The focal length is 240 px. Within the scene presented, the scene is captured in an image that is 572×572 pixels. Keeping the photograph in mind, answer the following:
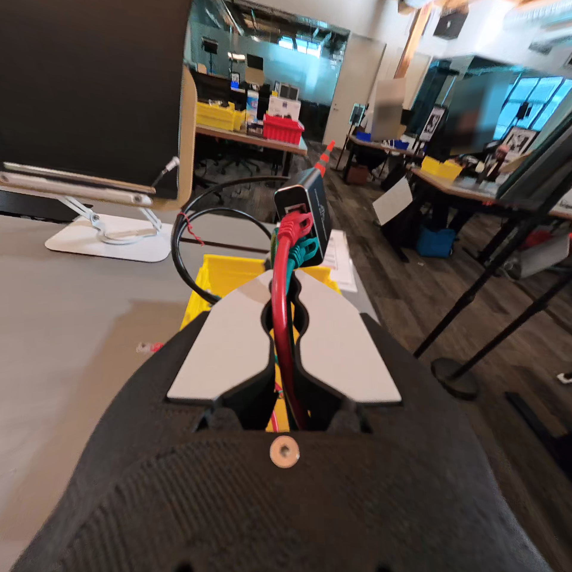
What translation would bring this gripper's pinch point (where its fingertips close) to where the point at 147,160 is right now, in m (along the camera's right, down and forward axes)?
(-0.228, -0.200, 0.249)

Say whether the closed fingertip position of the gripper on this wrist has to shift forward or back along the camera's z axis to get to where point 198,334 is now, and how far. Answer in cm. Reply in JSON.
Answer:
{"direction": "back", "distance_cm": 6.1}

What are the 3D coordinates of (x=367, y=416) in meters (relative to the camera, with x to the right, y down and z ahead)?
(0.021, 0.033, 0.062)

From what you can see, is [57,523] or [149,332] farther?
[149,332]

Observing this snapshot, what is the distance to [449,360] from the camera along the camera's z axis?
4.548ft

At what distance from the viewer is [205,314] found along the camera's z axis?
9.5cm

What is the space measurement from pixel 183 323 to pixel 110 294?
23.1 cm

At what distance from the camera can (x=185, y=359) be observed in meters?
0.075

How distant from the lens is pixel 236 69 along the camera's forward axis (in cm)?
462.7

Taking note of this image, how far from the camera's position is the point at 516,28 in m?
4.711

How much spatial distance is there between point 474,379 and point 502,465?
1.318 ft

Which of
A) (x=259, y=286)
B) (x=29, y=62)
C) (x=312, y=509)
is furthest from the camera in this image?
(x=29, y=62)

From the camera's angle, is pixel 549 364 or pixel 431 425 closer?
pixel 431 425

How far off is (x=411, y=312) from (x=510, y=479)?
95.6 cm

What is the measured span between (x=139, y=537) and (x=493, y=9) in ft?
27.229

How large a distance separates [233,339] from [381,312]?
5.663ft

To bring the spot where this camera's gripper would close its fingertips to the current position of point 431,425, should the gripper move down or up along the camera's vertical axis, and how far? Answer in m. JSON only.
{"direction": "down", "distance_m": 0.042}

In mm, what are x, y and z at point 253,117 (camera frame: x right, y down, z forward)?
(-258, -1336, 1900)

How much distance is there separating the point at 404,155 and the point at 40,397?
16.804 feet

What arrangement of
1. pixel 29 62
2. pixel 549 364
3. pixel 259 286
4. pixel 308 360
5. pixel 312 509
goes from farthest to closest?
pixel 549 364 → pixel 29 62 → pixel 259 286 → pixel 308 360 → pixel 312 509

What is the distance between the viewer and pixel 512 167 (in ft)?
6.104

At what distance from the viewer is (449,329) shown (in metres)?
1.650

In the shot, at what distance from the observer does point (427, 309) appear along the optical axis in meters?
1.776

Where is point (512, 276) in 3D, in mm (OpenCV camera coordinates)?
(2332, -93, 2467)

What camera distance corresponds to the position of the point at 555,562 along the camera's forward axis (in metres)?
0.804

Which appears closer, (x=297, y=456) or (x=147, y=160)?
(x=297, y=456)

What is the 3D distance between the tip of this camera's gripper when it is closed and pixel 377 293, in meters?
1.816
